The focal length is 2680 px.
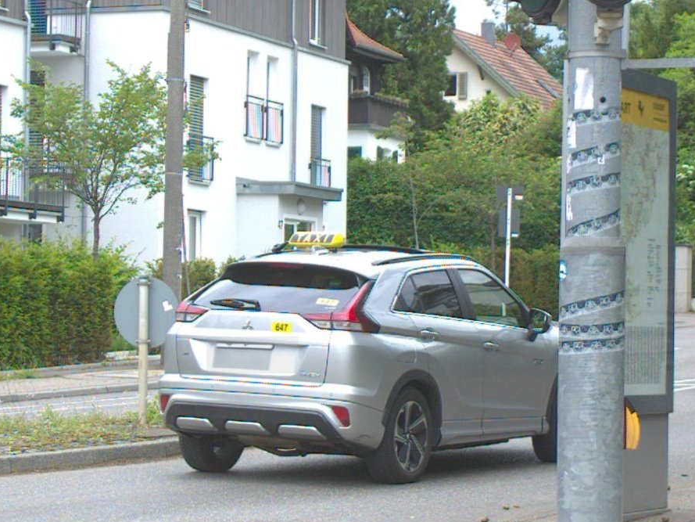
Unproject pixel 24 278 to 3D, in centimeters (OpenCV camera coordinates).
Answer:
(-457, 24, 3783)

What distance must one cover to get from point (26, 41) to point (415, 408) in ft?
116

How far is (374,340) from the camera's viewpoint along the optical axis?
1828 cm

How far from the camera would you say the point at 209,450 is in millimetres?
19301

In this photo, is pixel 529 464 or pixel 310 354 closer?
pixel 310 354

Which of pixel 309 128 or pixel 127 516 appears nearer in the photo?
pixel 127 516

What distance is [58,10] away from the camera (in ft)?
198

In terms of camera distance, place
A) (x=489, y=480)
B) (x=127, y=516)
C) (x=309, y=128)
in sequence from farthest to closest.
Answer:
(x=309, y=128)
(x=489, y=480)
(x=127, y=516)

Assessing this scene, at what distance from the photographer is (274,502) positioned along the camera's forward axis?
17650 mm

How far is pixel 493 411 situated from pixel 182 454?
2309mm

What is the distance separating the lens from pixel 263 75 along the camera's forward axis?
2484 inches

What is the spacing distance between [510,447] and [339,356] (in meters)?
2.91

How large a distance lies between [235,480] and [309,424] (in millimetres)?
1422

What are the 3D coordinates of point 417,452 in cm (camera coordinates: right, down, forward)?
(49, 133, 1876)

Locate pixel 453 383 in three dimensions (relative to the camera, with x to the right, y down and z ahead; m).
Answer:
(0.76, 0.87, 19.19)

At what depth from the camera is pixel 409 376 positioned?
732 inches

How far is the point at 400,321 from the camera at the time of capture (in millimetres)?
18521

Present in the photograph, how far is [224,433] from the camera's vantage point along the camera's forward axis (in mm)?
18355

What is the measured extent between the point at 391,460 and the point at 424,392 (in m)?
0.64

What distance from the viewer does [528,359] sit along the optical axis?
20.2 meters

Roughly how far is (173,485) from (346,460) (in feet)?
4.55

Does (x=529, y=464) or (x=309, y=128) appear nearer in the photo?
(x=529, y=464)

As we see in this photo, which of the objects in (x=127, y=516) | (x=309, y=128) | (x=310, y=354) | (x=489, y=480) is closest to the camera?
(x=127, y=516)
